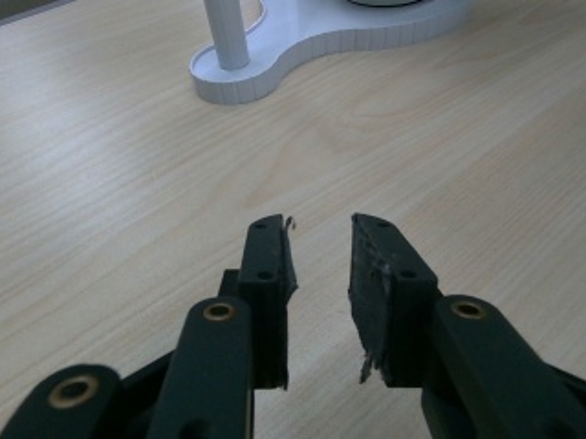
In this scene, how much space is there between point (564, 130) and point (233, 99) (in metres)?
0.181

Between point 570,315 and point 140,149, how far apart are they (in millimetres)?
214

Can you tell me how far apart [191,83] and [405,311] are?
0.235 m

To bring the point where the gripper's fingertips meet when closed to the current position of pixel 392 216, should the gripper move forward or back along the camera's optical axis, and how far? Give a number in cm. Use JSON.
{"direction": "forward", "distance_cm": 6.2}

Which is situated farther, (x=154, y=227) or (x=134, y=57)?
(x=134, y=57)

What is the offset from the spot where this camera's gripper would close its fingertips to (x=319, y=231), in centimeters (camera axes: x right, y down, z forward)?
(0.3, -0.2, 5.9)

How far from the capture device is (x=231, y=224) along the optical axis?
0.590 feet

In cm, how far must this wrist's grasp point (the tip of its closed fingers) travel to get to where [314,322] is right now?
4.4

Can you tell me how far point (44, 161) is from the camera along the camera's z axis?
221 mm

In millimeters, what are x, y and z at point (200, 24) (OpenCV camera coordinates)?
(-76, -161, 325)

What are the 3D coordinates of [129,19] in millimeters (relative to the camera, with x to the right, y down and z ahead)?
(-144, -176, 344)

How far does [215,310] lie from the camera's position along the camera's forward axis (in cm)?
7.2

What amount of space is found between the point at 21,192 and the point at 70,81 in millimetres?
114

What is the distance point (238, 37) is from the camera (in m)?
0.236

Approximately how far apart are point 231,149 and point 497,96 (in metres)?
0.154

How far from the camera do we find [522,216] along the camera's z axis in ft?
0.559

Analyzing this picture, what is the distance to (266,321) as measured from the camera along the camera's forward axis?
7.6 cm

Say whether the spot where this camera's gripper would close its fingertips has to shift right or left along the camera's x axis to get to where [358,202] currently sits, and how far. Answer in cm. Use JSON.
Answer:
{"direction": "right", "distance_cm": 2.2}

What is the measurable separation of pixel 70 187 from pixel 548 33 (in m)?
0.317

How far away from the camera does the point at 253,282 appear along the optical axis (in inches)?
2.94

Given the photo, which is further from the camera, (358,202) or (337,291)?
(358,202)

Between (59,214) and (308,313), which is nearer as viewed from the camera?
(308,313)

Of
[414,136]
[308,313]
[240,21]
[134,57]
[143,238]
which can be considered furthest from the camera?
[134,57]

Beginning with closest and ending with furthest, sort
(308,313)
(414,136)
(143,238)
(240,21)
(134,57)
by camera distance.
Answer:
(308,313) → (143,238) → (414,136) → (240,21) → (134,57)

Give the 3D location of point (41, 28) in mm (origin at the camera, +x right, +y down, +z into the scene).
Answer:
(-223, -170, 346)

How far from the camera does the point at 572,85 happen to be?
22.9 cm

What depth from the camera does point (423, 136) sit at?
0.689 feet
